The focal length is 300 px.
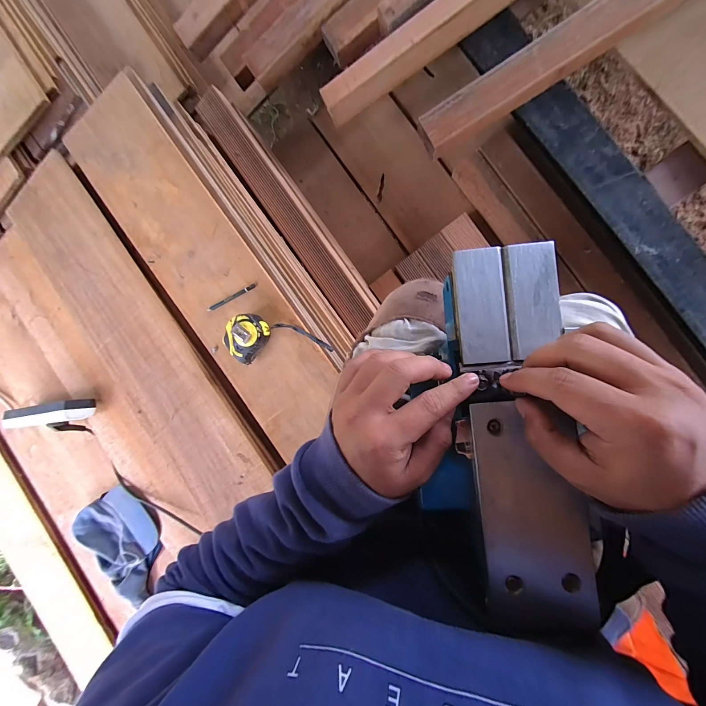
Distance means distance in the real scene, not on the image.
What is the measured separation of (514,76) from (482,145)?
0.553 feet

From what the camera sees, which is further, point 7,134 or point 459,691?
point 7,134

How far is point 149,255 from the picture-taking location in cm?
58.2

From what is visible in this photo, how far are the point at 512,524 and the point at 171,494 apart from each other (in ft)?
2.421

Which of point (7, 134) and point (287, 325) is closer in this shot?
point (287, 325)

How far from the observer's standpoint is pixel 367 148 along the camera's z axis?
0.792 meters

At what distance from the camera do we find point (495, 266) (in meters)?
0.230

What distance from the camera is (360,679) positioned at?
17.2cm

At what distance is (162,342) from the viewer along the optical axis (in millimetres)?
588

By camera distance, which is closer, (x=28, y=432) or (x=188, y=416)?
(x=188, y=416)

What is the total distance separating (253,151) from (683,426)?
0.849 m

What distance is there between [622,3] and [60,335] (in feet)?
4.245

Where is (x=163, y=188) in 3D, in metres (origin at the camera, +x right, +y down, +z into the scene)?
(-0.365, -0.317, 0.574)

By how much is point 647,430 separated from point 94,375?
3.066 feet

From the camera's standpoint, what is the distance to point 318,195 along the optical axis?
82.8cm

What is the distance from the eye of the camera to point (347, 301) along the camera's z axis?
685 mm

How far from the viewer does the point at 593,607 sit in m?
0.213

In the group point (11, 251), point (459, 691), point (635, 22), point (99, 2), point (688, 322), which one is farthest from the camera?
point (99, 2)

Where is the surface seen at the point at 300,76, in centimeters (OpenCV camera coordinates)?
(-30.0, -157.6, 169.8)

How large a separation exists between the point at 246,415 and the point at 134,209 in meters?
0.460

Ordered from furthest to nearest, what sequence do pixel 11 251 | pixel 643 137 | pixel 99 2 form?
pixel 643 137 > pixel 99 2 > pixel 11 251

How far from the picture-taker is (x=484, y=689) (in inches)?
6.51

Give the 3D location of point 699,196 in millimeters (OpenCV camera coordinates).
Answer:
(1547, -701, 1331)
